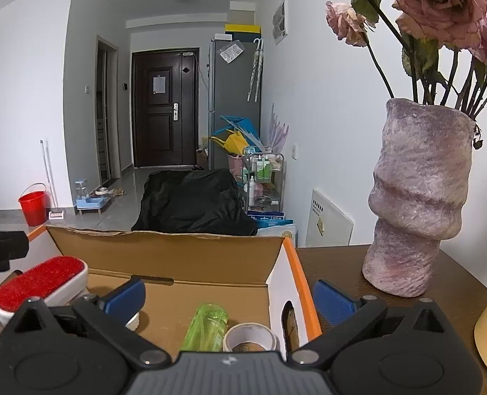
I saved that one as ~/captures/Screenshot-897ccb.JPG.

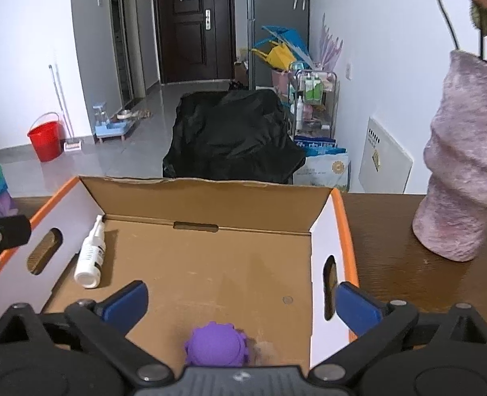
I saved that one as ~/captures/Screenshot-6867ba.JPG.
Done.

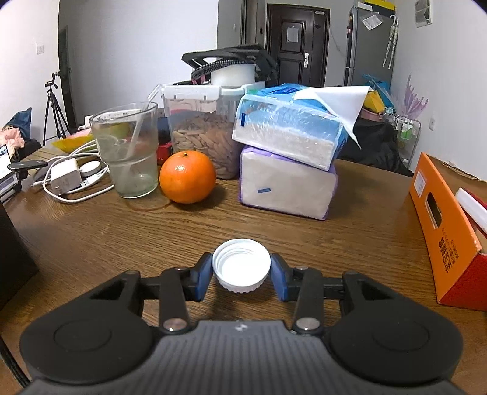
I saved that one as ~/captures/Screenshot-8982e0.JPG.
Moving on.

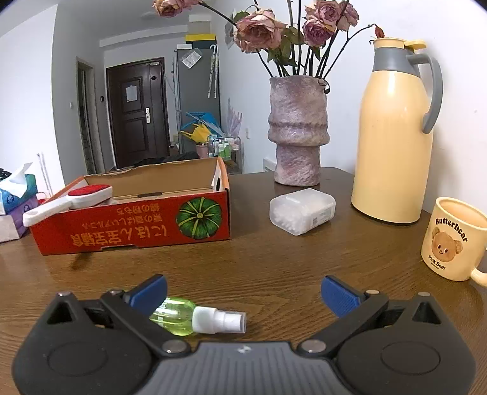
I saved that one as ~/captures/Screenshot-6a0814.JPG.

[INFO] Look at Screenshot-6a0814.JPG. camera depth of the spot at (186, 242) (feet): 1
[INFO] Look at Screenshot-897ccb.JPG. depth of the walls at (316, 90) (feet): 4
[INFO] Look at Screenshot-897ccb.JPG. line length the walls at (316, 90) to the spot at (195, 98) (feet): 11
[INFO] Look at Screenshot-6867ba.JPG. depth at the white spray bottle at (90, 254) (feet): 1
